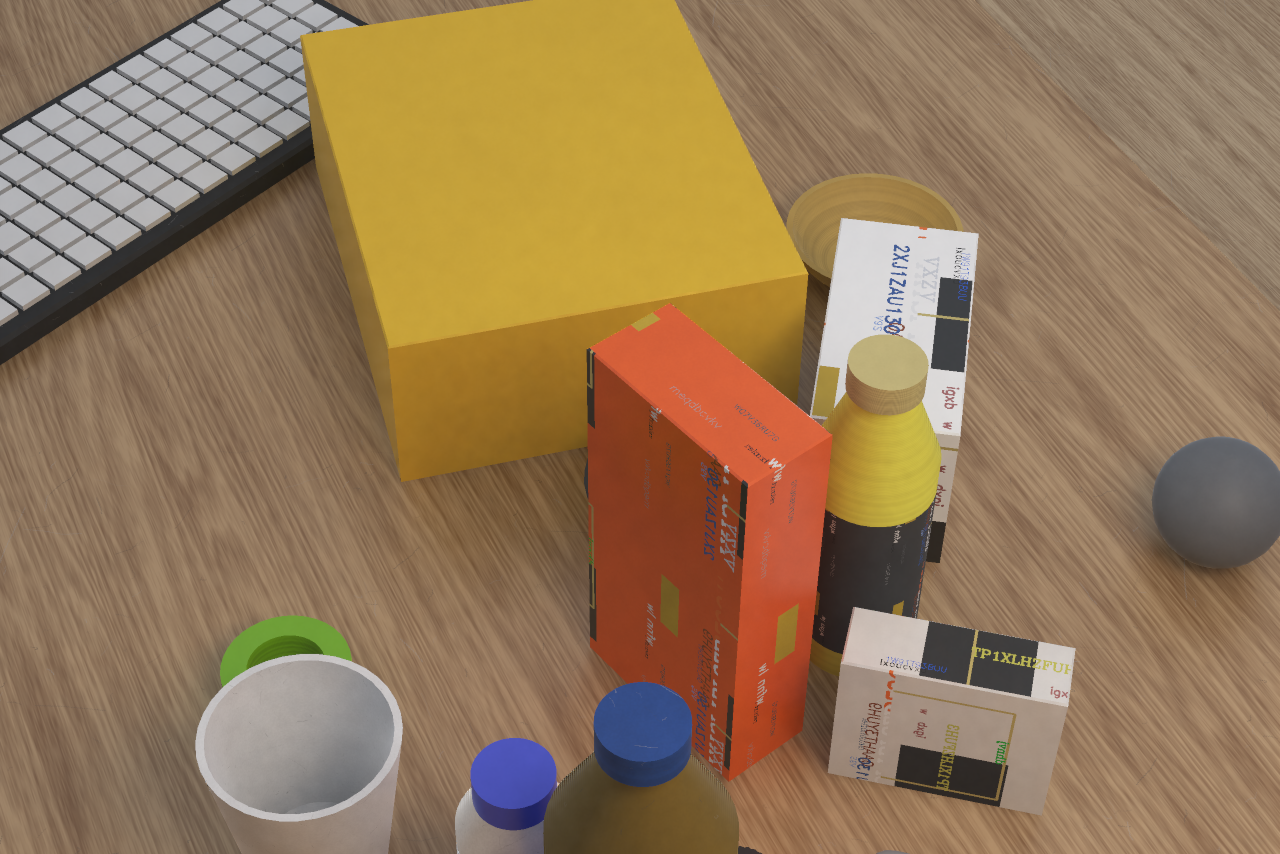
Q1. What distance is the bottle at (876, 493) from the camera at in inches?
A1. The depth is 32.9 inches.

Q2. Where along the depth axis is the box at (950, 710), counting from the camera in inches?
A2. I'd estimate 32.9 inches.

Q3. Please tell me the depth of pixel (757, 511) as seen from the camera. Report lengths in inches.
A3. Maybe 30.3 inches.

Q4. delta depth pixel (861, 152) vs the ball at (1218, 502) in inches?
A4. Close to 9.4 inches.

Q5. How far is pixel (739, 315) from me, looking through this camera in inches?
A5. That's 38.3 inches.

